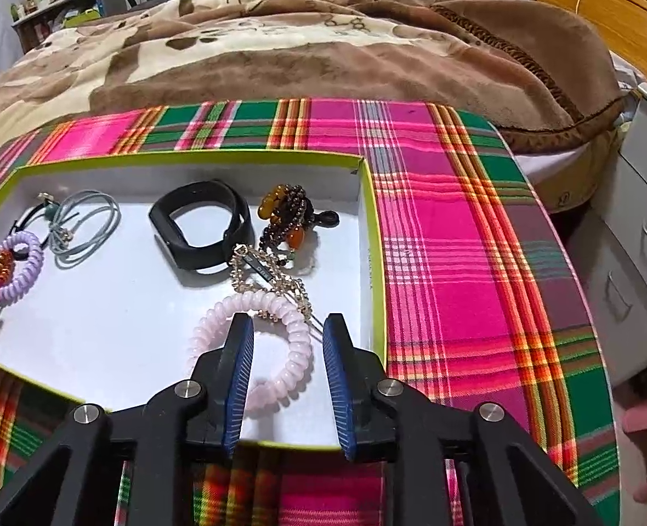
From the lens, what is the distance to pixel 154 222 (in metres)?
0.17

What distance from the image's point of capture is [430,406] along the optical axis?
3.01 inches

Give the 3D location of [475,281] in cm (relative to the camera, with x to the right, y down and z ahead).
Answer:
(8.6, 1.1, 17.6)

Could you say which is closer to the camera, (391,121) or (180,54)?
(391,121)

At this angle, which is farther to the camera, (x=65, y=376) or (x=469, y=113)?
(x=469, y=113)

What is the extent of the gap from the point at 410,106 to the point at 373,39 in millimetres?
435

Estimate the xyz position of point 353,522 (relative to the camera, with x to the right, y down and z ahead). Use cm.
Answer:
(1.5, 10.4, 10.5)

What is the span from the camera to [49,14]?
3.992 feet

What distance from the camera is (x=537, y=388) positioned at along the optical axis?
13.7cm

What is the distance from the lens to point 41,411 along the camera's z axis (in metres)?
0.12

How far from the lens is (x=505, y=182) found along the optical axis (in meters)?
0.23

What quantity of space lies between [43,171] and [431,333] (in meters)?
0.29

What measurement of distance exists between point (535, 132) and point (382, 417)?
0.57 m

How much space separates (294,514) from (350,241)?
14.1cm

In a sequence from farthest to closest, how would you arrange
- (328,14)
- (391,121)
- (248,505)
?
(328,14) > (391,121) > (248,505)

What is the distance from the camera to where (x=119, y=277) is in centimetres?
16.7

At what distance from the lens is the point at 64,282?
0.531 feet
